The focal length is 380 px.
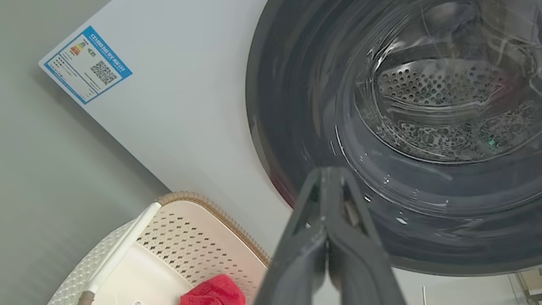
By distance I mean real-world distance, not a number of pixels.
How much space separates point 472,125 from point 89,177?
0.532m

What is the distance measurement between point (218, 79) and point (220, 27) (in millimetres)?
69

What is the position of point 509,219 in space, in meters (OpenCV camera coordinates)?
(0.326, 0.092, 0.470)

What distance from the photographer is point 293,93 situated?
1.522ft

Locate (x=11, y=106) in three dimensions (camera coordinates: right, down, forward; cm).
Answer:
(-31.9, -5.6, 50.5)

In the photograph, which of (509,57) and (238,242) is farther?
(238,242)

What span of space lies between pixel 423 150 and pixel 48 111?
0.515 meters

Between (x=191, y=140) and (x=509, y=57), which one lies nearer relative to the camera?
(x=509, y=57)

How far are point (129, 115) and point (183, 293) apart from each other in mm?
276

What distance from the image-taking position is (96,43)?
504 mm

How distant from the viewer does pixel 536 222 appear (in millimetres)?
455

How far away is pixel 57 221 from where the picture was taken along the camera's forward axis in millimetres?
505

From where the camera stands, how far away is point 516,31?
382 mm

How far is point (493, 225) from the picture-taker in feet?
1.578

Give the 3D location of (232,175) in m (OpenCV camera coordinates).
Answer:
(-0.058, 0.036, 0.591)

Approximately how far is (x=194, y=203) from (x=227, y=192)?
0.076m

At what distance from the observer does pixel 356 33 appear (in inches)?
16.31

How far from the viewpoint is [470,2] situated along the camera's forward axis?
1.231 ft

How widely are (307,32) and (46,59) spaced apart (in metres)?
0.347

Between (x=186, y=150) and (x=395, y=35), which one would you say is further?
(x=186, y=150)

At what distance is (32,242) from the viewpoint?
18.69 inches
